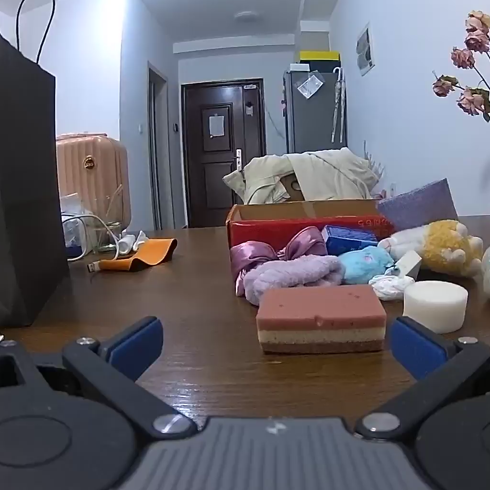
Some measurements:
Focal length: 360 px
1. Which object is smaller, the layered sponge block at <320, 318> or the blue plush at <363, 264>, in terms of real physical size?
the blue plush
2. Look at the blue plush at <363, 264>. Is the layered sponge block at <320, 318> closer to the camera than that, or farther?
closer
3. Horizontally in the photo, is the path from the yellow plush at <446, 247> to the layered sponge block at <320, 318> to the right or to the left?
left
